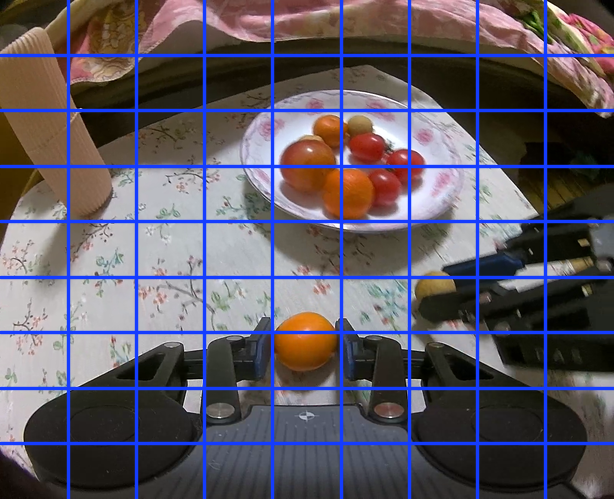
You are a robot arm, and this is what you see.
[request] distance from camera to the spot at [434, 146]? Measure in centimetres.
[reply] 22.6
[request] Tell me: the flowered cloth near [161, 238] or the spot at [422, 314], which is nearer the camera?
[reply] spot at [422, 314]
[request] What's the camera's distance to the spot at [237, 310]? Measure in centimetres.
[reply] 17.6
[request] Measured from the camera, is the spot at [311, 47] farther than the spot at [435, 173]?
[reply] yes
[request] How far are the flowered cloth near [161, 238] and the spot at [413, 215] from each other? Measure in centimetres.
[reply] 18.9
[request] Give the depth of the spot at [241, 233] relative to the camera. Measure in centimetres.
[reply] 20.4
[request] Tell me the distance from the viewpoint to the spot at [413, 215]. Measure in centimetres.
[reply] 18.7
